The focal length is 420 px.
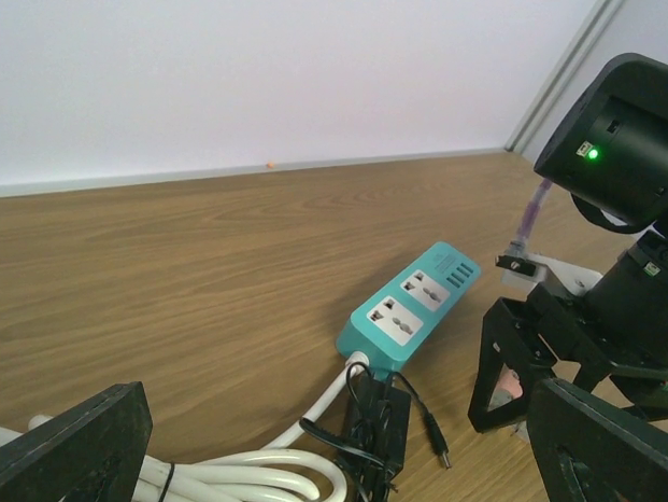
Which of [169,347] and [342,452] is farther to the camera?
[169,347]

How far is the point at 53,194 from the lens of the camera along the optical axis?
32.8 centimetres

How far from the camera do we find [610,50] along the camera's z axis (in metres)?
0.661

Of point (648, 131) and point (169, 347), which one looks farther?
point (169, 347)

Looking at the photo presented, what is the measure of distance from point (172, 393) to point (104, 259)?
0.384 feet

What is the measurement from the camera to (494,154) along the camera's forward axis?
0.710 m

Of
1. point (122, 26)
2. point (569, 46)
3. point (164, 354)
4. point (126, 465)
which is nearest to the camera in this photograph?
point (126, 465)

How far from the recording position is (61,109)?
0.321 m

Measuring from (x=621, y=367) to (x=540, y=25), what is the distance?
0.572m

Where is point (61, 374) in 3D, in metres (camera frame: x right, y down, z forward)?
(-0.151, 0.068, 0.231)

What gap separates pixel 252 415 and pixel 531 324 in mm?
175

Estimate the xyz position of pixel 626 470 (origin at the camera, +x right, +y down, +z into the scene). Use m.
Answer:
(0.044, 0.033, 0.063)

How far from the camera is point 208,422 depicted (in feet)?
0.779

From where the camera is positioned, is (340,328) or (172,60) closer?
(340,328)

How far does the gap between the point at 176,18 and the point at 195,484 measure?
0.320m

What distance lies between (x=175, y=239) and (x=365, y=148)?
315mm

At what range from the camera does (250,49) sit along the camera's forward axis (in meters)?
0.378

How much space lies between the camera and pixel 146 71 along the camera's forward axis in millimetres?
339

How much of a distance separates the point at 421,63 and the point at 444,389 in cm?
39.3

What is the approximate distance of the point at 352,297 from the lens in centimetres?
34.9

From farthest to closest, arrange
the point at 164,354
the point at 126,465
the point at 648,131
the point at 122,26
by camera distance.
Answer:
the point at 122,26 > the point at 164,354 > the point at 648,131 > the point at 126,465

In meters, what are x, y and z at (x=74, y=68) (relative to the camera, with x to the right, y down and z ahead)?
(-0.189, -0.133, 0.307)

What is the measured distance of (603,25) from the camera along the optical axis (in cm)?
65.7
